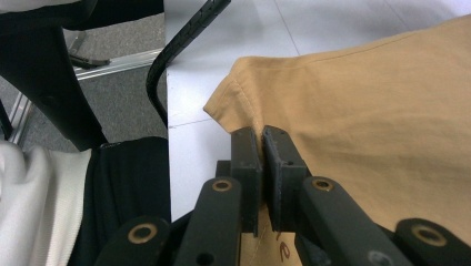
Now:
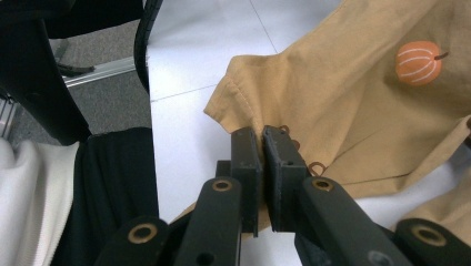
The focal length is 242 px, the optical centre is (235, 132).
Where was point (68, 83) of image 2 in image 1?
[83, 76]
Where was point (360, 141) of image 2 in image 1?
[408, 196]
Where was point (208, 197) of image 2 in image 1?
on the gripper
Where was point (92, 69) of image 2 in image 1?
[108, 62]
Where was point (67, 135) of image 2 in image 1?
[79, 138]
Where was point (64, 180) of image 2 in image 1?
[75, 194]
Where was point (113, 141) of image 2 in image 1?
[126, 153]
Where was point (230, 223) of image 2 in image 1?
on the gripper
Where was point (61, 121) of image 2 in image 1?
[74, 124]
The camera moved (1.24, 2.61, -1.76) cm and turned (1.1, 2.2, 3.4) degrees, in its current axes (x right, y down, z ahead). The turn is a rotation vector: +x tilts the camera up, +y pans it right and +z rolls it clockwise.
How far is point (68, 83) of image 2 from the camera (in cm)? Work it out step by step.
Same point in image 1: (83, 76)
Lens distortion: small
Without the rotation = (83, 76) rotated by (-1.1, -2.2, -3.4) degrees = (67, 89)
Disparity in y = 89 - 83 = 6 px, too small to triangulate
Depth by eye ≈ 108.5 cm
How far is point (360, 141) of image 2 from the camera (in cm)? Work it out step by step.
Same point in image 1: (408, 196)
Lens distortion: small
Without the rotation = (408, 196) rotated by (-1.1, -2.2, -3.4) degrees = (399, 189)
Disparity in y = 189 - 141 = 48 px
Pixels from centre = 189 - 132 = 57 px
Depth = (focal length * move down - pixels from centre * move ahead) / disparity = (242 * 2.61 - 57 * (-1.76)) / 48 = (631.62 - (-100.32)) / 48 = 731.94 / 48 = 15.2 cm
